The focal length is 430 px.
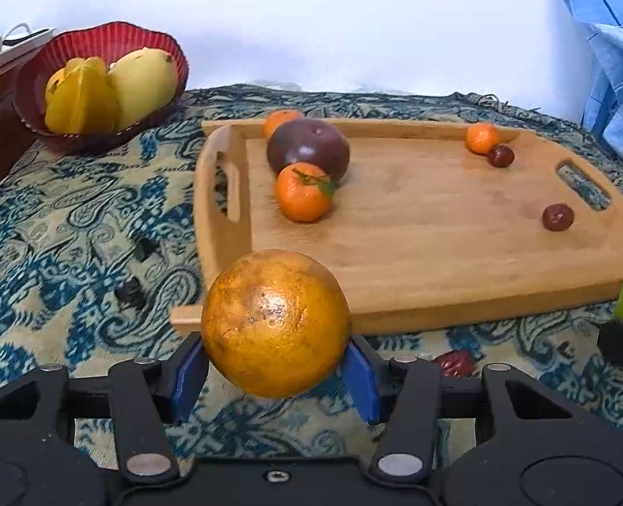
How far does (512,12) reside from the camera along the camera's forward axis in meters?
0.626

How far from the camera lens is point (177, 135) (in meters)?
0.390

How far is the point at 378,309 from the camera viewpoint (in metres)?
0.219

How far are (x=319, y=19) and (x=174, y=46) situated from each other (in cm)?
25.5

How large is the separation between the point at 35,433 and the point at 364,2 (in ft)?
2.332

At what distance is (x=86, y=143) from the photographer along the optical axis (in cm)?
39.6

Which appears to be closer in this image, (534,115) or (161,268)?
(161,268)

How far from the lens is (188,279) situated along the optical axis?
0.256 metres

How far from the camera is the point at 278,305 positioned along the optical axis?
126 mm

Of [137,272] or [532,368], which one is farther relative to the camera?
[137,272]

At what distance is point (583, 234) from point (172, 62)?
0.439 metres

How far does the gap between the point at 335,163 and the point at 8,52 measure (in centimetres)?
46.1

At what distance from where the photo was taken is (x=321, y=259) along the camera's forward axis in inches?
10.73

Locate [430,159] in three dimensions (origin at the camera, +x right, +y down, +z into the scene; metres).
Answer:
(0.114, -0.088, 0.395)

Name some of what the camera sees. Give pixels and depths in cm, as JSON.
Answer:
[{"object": "tangerine", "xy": [304, 192], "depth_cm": 28.6}, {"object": "red bowl", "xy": [90, 47], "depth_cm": 48.4}, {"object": "red date", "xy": [455, 363], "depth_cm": 20.9}, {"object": "wooden tray", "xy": [423, 242], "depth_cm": 29.3}, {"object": "dark purple fruit", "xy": [308, 149], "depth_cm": 31.2}]

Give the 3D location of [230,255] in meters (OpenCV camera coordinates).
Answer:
(-0.047, 0.001, 0.247)

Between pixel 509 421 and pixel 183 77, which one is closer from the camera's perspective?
pixel 509 421

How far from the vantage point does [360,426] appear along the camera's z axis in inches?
7.57
